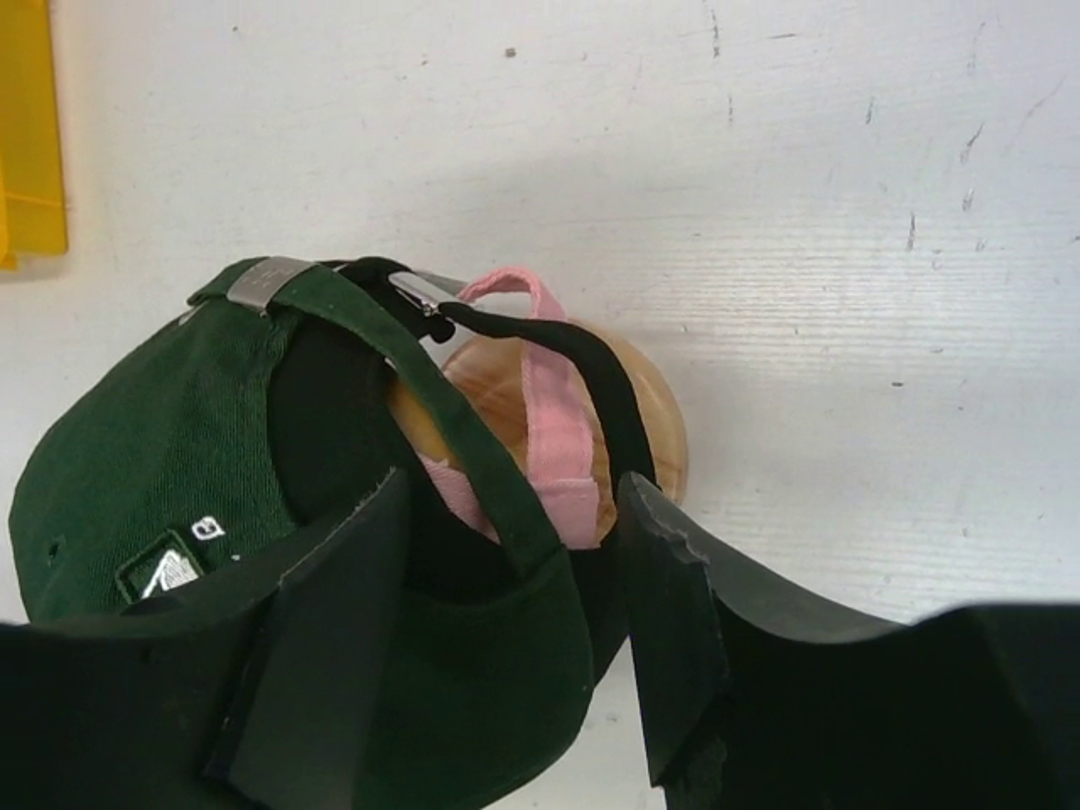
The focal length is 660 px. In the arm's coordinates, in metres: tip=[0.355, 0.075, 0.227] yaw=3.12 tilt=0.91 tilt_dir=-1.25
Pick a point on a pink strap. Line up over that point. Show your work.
Pink strap: at (561, 434)
Spot straight below the gripper: (555, 474)
Offset right in the image ≈ -0.001 m
Offset up in the image ≈ 0.010 m
Image right, in the arm's axes = (cos(yaw), sin(yaw)) = (cos(3.12), sin(3.12)) = (-1.000, 0.022)
Image up, in the arm's axes = (-sin(yaw), cos(yaw)) = (-0.022, -1.000)
Move = offset right × image right + offset up × image up = -0.001 × (-1.000, 0.022) + 0.010 × (-0.022, -1.000) = (0.001, -0.010) m
New position = tip + move = (0.355, 0.075) + (0.001, -0.010) = (0.356, 0.065) m
Distance to move = √(0.001² + (-0.010)²) = 0.010 m
Lined up before the move (within 0.02 m)? 0.010 < 0.02, so yes
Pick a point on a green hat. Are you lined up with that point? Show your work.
Green hat: at (245, 422)
Spot straight below the gripper: (555, 474)
Offset right in the image ≈ -0.060 m
Offset up in the image ≈ 0.015 m
Image right, in the arm's axes = (cos(yaw), sin(yaw)) = (cos(3.12), sin(3.12)) = (-1.000, 0.022)
Image up, in the arm's axes = (-sin(yaw), cos(yaw)) = (-0.022, -1.000)
Move = offset right × image right + offset up × image up = -0.060 × (-1.000, 0.022) + 0.015 × (-0.022, -1.000) = (0.060, -0.016) m
New position = tip + move = (0.355, 0.075) + (0.060, -0.016) = (0.415, 0.059) m
Distance to move = √(0.060² + (-0.016)²) = 0.062 m
Lined up (within 0.02 m)? 0.062 ≥ 0.02, so no
